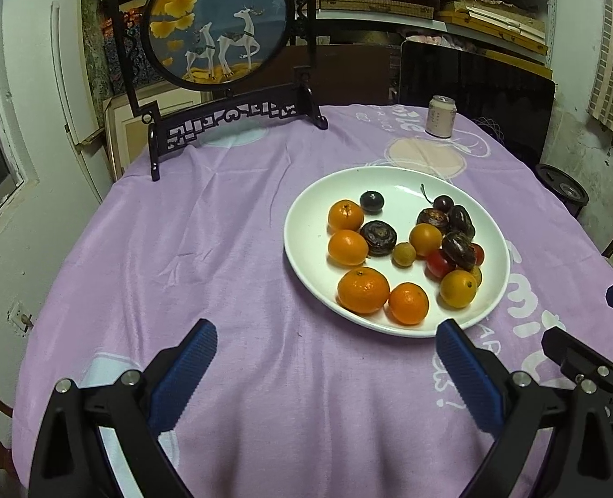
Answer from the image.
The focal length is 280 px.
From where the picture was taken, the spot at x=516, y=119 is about 1.038 m away.
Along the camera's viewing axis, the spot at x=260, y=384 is 0.207 m out.
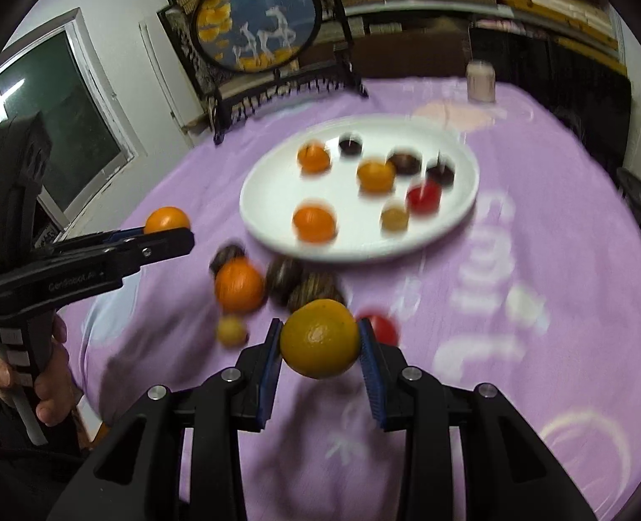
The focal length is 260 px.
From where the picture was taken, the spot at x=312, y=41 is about 0.447 m away.
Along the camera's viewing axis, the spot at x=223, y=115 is 0.560 m out.
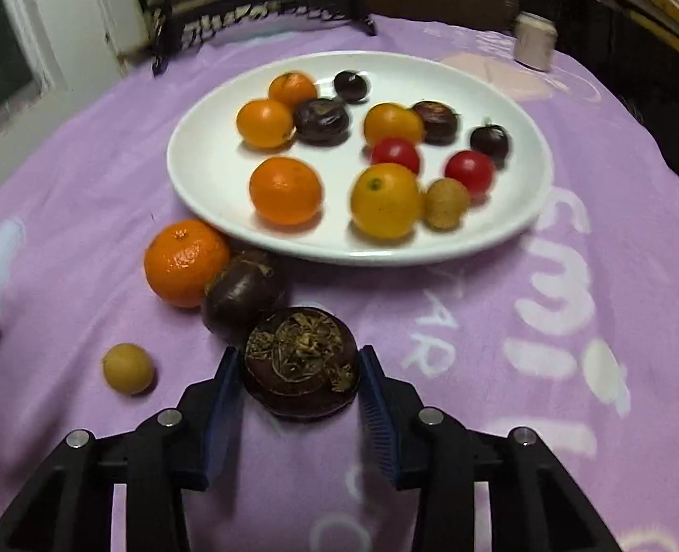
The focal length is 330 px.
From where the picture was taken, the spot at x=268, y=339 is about 0.108 m away.
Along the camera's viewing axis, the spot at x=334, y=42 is 0.411 m out.
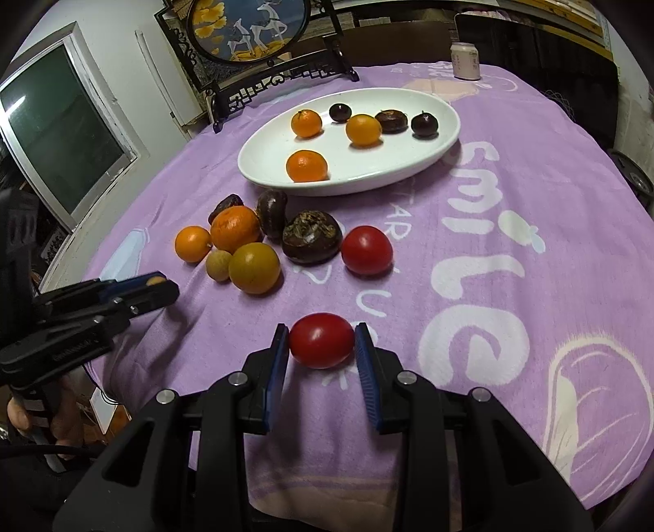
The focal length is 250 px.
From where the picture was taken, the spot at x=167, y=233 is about 0.278 m away.
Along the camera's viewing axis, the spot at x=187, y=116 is 1.223 m out.
